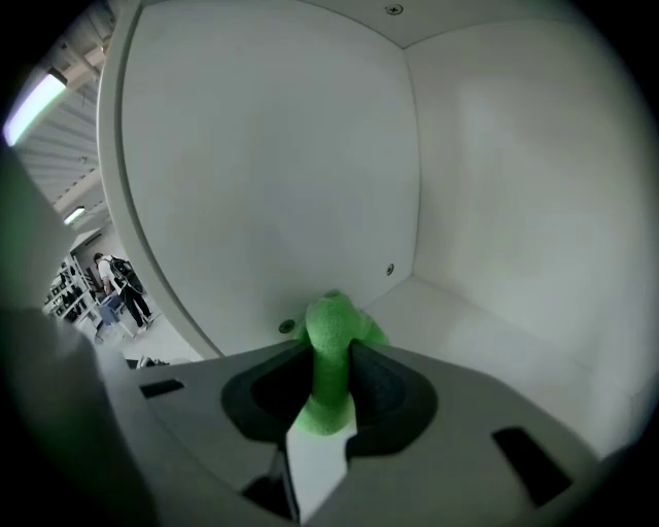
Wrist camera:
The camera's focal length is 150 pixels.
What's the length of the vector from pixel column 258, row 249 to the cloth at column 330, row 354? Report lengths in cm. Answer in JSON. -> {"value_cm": 7.8}
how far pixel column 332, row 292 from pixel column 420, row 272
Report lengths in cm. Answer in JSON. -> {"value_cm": 14.7}
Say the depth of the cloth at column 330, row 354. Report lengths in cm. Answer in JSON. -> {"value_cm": 9.0}
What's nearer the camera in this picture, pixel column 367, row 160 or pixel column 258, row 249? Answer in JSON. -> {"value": "pixel column 258, row 249"}
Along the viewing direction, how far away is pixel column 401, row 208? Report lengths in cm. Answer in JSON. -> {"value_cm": 15.4}
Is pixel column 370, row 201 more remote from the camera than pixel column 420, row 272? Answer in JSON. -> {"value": false}
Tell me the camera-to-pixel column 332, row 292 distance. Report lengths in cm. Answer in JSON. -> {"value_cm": 13.4}
